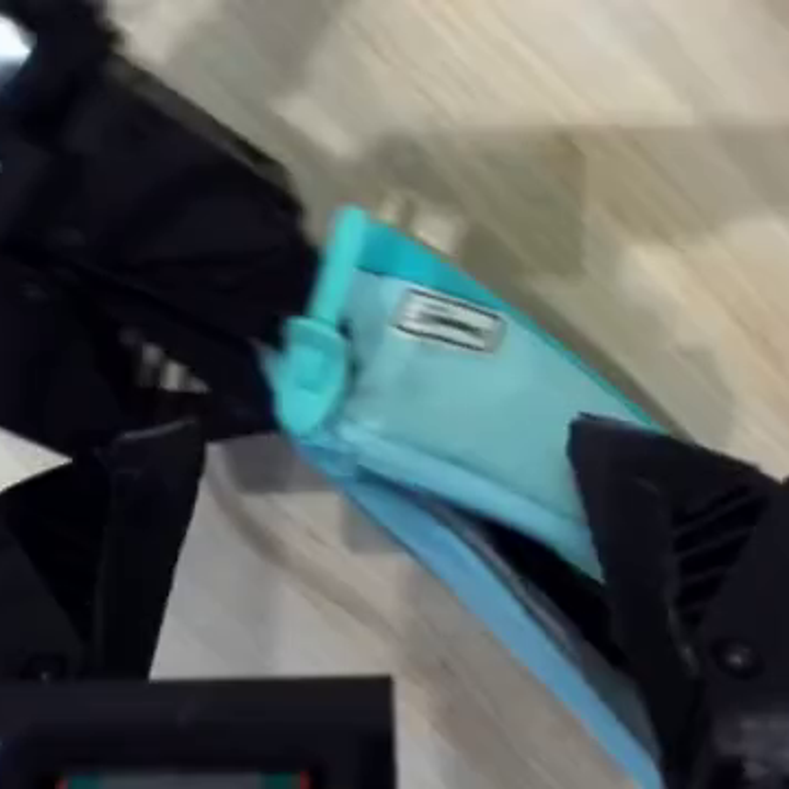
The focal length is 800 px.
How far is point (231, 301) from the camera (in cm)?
19.8
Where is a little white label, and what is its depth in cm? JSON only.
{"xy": [441, 318], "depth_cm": 25.3}
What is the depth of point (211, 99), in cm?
28.9
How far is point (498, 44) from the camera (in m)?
0.278
